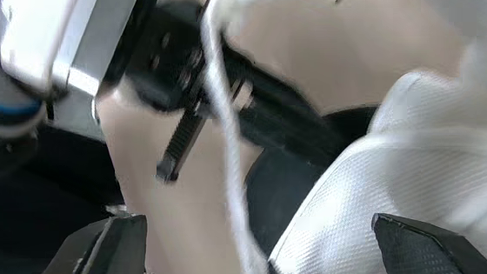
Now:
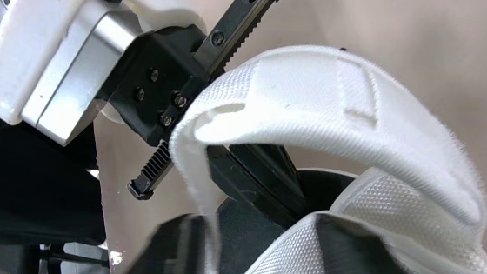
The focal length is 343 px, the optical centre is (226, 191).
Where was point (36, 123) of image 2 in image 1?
[66, 83]
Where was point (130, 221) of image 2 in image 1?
[156, 221]
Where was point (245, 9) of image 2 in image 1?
out of view
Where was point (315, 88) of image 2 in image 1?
out of view
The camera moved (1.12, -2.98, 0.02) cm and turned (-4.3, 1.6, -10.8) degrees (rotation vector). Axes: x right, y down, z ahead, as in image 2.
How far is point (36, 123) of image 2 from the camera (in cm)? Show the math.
In image 1: (66, 83)
Lens distortion: small
Without the rotation = (66, 83) rotated by (4.3, -1.6, 10.8) degrees = (76, 22)
Shift in y = 22 − 123 = -101 px
Pixels from centre = 22 − 191 = -169 px
Depth = (focal length × move down − pixels from centre × move ahead) / shift = (343 × (-2.98) − (-169) × 0.02) / (-101) = (-1022.14 − (-3.38)) / (-101) = -1018.76 / (-101) = 10.1 cm
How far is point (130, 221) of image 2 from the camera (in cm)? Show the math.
In image 1: (156, 221)
Lens distortion: small
Without the rotation = (156, 221) rotated by (4.3, -1.6, 10.8) degrees = (144, 181)
Shift in y = 181 − 221 = -40 px
Pixels from centre = 181 − 191 = -10 px
Depth = (focal length × move down − pixels from centre × move ahead) / shift = (343 × (-2.98) − (-10) × 0.02) / (-40) = (-1022.14 − (-0.2)) / (-40) = -1021.94 / (-40) = 25.5 cm
